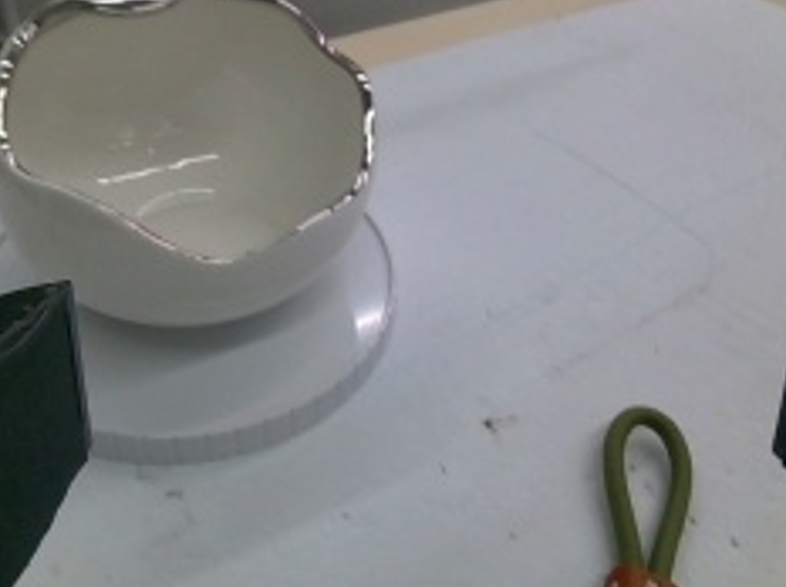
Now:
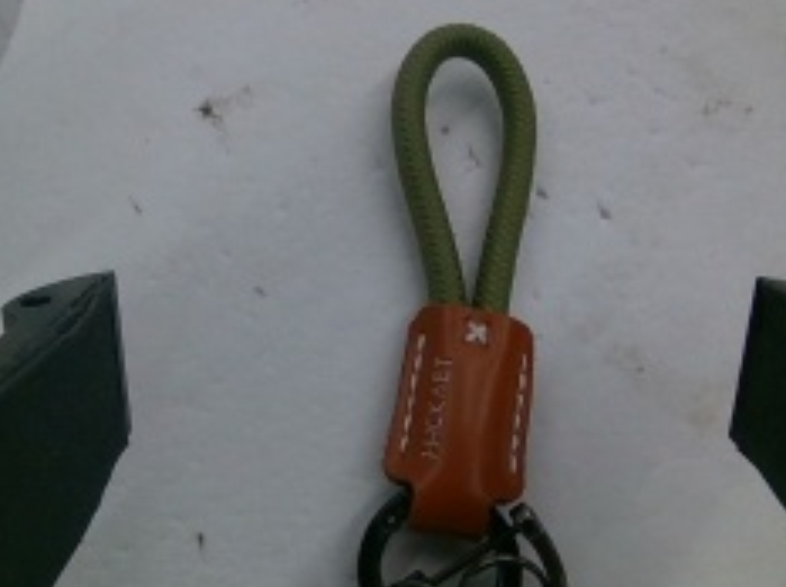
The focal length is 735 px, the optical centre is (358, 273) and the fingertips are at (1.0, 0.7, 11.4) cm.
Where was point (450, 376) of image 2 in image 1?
out of view
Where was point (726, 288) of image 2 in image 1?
out of view
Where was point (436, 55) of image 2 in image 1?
[632, 421]
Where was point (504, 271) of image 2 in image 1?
[668, 557]
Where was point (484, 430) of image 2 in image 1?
out of view
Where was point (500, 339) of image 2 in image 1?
out of view
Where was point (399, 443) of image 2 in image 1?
out of view
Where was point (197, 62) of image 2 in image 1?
[485, 395]
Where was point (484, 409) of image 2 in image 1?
out of view
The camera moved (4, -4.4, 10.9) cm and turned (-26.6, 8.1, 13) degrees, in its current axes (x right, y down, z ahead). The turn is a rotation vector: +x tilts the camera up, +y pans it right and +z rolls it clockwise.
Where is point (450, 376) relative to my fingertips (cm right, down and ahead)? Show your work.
In image 1: out of view, so can't triangulate
Depth by eye ≈ 12.9 cm
Right of the camera = (x - centre x) × depth / focal length = (450 - 358) × 12.9 / 735 = 1.6 cm
Down from the camera = (y - centre y) × depth / focal length = (376 - 273) × 12.9 / 735 = 1.8 cm
Offset = (right, down, depth) - fingertips = (1.6, 1.8, 12.9) - (1.0, 0.7, 11.4) = (0.6, 1.1, 1.5) cm
If I closed now, would that point be between the fingertips? maybe
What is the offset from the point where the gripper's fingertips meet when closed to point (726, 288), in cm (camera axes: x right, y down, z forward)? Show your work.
In image 1: out of view, so can't triangulate
Depth by eye ≈ 15.2 cm
Right of the camera = (x - centre x) × depth / focal length = (726 - 358) × 15.2 / 735 = 7.6 cm
Down from the camera = (y - centre y) × depth / focal length = (288 - 273) × 15.2 / 735 = 0.3 cm
Offset = (right, down, depth) - fingertips = (7.6, 0.3, 15.2) - (1.0, 0.7, 11.4) = (6.6, -0.4, 3.8) cm
If I closed now, would that point be between the fingertips? no
